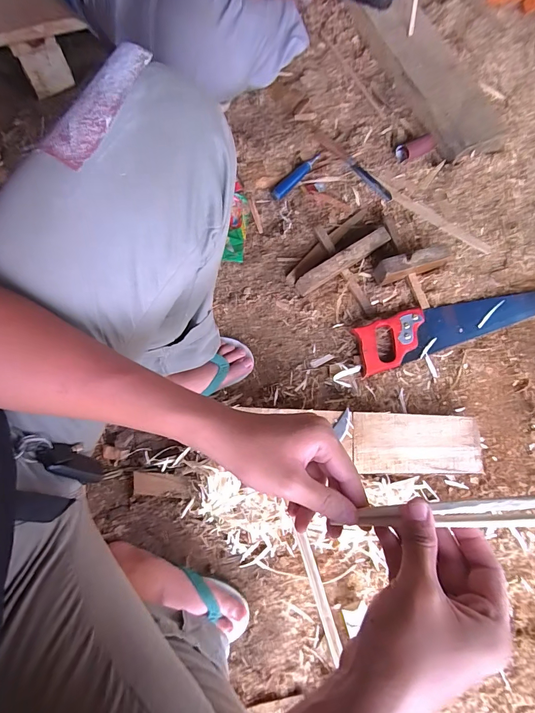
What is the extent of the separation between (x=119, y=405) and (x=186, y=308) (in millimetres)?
159

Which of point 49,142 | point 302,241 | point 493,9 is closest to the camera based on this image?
point 49,142

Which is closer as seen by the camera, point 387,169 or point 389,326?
point 389,326

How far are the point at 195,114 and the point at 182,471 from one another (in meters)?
0.508

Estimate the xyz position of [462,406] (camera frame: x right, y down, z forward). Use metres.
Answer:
(0.341, 0.089, 0.637)

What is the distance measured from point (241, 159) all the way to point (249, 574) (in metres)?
0.785

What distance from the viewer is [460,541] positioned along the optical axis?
0.266 meters

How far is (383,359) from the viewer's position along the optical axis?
653mm

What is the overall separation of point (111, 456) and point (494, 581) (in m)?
0.572

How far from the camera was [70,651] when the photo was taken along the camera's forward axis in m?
0.314

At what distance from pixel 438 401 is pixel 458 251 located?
294 millimetres

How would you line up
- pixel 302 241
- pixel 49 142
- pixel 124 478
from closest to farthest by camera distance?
1. pixel 49 142
2. pixel 124 478
3. pixel 302 241

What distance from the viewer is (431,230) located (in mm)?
711

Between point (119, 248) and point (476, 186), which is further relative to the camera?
point (476, 186)

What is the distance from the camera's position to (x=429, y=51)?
743mm

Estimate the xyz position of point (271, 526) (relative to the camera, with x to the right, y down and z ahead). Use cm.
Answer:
(0.7, 27.4, 58.6)

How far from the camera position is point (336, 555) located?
1.866ft

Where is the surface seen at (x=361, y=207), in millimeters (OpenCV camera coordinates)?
(187, -297, 725)

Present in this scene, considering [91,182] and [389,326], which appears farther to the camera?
[389,326]

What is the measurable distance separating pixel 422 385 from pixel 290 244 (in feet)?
1.202

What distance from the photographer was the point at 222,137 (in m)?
0.294

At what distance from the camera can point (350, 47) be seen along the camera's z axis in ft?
2.704

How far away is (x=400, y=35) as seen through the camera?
2.536 ft
